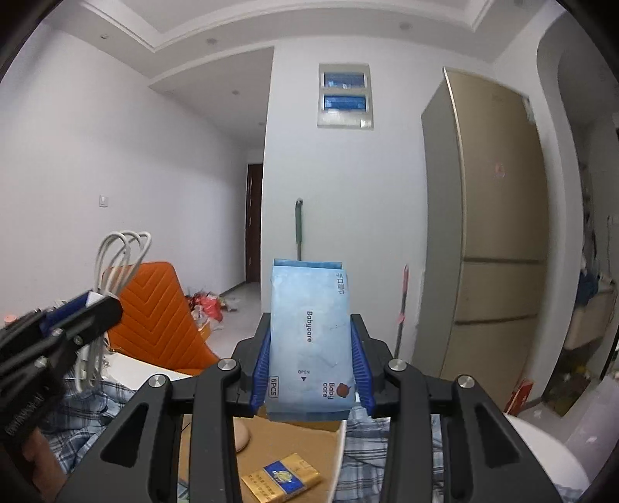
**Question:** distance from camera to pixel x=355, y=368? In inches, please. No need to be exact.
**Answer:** 4 inches.

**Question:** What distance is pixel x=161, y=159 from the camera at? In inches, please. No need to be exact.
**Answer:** 74 inches.

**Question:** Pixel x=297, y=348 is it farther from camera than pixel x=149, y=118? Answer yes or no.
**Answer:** No.

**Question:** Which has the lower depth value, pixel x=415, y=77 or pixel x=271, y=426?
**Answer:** Pixel x=271, y=426.

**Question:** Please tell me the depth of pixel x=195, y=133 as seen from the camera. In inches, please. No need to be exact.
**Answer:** 93 inches.

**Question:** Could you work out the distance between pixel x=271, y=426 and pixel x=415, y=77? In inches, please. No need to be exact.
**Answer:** 73 inches.

